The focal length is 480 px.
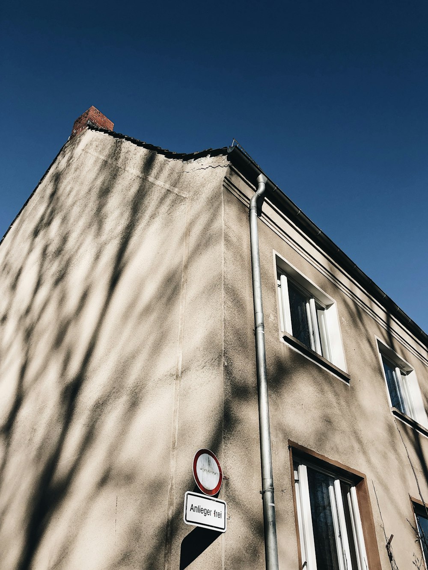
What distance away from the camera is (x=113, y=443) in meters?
5.12

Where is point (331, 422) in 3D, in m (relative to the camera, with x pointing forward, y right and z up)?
(5.71, 1.41, -1.64)

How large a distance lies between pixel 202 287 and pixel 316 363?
187cm

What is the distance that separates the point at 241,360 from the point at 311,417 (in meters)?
1.24

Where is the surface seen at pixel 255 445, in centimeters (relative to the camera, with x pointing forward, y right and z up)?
(446, 39, -150)

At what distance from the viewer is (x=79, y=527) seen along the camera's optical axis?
4.92m

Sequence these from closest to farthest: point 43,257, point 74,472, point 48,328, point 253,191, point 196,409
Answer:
point 196,409
point 74,472
point 253,191
point 48,328
point 43,257

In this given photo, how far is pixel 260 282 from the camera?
5508 mm

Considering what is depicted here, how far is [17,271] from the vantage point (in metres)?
9.95

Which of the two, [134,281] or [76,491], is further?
[134,281]

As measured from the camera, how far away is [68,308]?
742cm

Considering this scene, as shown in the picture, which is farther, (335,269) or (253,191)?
(335,269)

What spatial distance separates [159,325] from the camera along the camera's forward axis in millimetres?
5480

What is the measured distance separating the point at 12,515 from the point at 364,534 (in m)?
4.29

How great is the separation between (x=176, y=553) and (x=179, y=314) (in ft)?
7.72

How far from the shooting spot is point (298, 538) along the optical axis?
445 centimetres

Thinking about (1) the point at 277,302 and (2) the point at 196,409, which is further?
(1) the point at 277,302

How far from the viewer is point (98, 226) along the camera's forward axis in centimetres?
783

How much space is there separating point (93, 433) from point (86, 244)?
3470 mm

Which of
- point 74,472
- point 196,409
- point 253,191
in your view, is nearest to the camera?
point 196,409

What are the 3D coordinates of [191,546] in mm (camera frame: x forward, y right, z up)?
(3852, -181, -2106)

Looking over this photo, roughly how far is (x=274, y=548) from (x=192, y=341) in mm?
2008

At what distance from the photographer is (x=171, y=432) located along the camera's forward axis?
4.54 m
